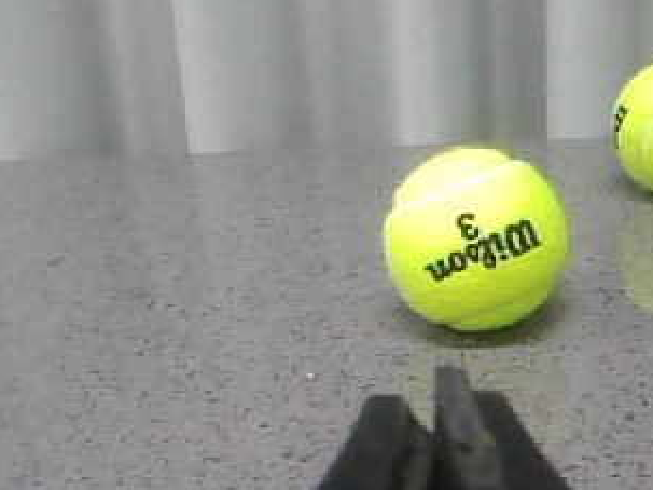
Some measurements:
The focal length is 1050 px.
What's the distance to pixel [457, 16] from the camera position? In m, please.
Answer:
approximately 0.647 m
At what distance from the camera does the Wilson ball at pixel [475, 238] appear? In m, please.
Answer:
approximately 0.360 m
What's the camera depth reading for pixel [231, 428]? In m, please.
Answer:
approximately 0.344 m
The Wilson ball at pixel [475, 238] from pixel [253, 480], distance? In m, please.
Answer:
approximately 0.111 m
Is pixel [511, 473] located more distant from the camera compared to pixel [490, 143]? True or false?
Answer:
false
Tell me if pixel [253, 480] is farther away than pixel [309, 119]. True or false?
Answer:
false
